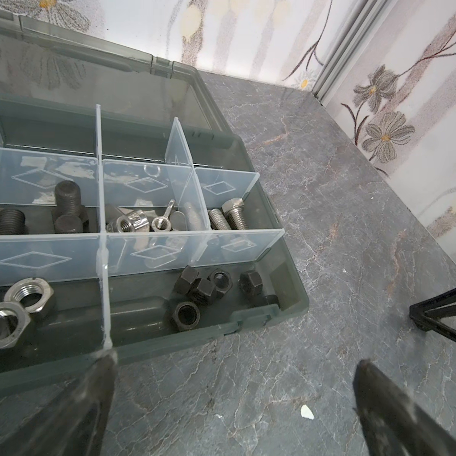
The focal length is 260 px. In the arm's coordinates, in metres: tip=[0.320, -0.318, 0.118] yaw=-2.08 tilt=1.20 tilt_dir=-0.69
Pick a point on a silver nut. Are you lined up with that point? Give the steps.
Silver nut: at (33, 286)
Going straight down, the gripper lands at: (165, 408)
Gap right in the picture ~ -0.098 m
Gap up in the picture ~ 0.056 m
Picture right, in the arm's axes = (cos(yaw), sin(yaw)) = (cos(-2.08), sin(-2.08)) = (-0.487, -0.873)
Picture up, in the arm's axes = (-sin(yaw), cos(yaw)) = (0.873, -0.487)
Move = gap right * picture right + gap up * picture up = -0.098 * (-0.487, -0.873) + 0.056 * (0.873, -0.487) = (0.097, 0.058) m
Target = tip + move = (0.320, -0.318) + (0.097, 0.058) = (0.417, -0.260) m
Length of the move = sqrt(0.097**2 + 0.058**2) = 0.113 m
Lined up (within 0.02 m)? 0.113 >= 0.02, so no
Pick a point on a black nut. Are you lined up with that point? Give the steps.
Black nut: at (219, 276)
Going straight down, the gripper lands at: (165, 408)
Gap right in the picture ~ 0.032 m
Gap up in the picture ~ 0.093 m
Picture right, in the arm's axes = (cos(yaw), sin(yaw)) = (cos(-2.08), sin(-2.08)) = (-0.487, -0.873)
Picture up, in the arm's axes = (-sin(yaw), cos(yaw)) = (0.873, -0.487)
Move = gap right * picture right + gap up * picture up = 0.032 * (-0.487, -0.873) + 0.093 * (0.873, -0.487) = (0.066, -0.073) m
Target = tip + move = (0.320, -0.318) + (0.066, -0.073) = (0.386, -0.391) m
Length of the move = sqrt(0.066**2 + (-0.073)**2) = 0.098 m
Lined up (within 0.02 m)? 0.098 >= 0.02, so no
